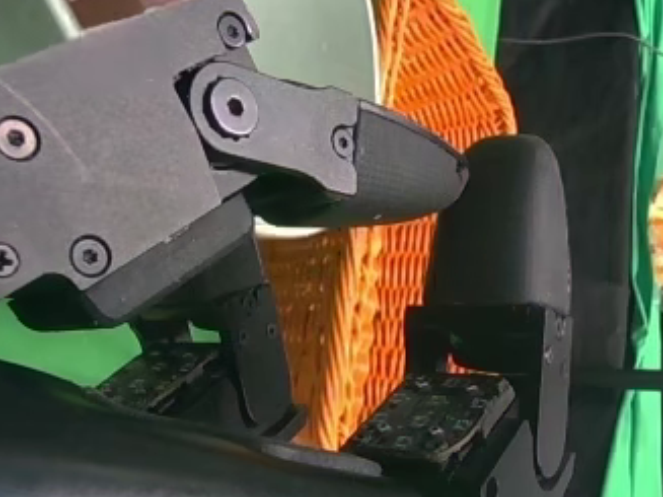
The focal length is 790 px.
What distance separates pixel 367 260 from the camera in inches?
13.66

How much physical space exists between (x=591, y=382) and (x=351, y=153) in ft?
2.639

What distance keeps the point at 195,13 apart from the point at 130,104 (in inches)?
0.74

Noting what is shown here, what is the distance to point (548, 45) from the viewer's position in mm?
1093

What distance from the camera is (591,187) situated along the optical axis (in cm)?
98.8

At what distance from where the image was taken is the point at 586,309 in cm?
92.5

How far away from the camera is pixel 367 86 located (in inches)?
13.42

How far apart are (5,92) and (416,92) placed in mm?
436

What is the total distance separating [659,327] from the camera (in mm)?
1027

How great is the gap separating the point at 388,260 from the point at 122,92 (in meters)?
0.423

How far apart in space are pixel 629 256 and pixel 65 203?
0.933m

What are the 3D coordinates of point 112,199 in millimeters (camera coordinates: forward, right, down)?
(103, -27, -6)

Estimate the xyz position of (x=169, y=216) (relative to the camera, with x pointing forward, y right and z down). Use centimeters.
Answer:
(10.9, -2.1, -0.4)

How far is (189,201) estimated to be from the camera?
0.111m

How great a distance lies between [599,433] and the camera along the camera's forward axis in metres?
0.865

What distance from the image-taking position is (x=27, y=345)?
11.69 inches

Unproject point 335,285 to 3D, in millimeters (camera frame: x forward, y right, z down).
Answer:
(341, 3, 16)

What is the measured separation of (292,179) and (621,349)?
2.831ft
